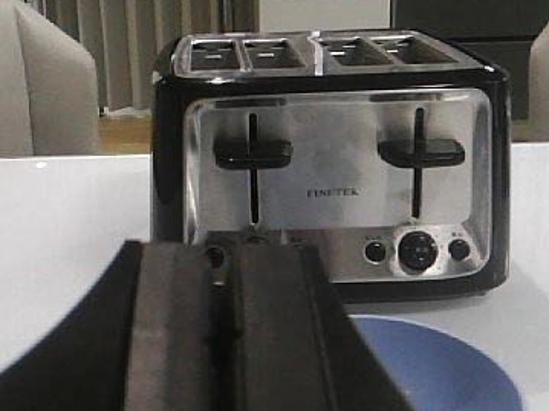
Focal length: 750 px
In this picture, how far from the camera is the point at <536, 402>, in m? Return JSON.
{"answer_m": 0.469}

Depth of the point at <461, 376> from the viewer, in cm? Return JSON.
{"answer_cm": 41.8}

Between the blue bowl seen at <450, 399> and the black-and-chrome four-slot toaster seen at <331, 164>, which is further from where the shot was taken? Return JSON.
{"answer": "black-and-chrome four-slot toaster"}

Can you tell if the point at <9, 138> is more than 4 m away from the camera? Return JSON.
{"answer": false}

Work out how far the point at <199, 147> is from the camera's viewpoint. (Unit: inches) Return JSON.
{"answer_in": 20.1}

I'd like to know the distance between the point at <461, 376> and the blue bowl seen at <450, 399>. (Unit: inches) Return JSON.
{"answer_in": 0.5}

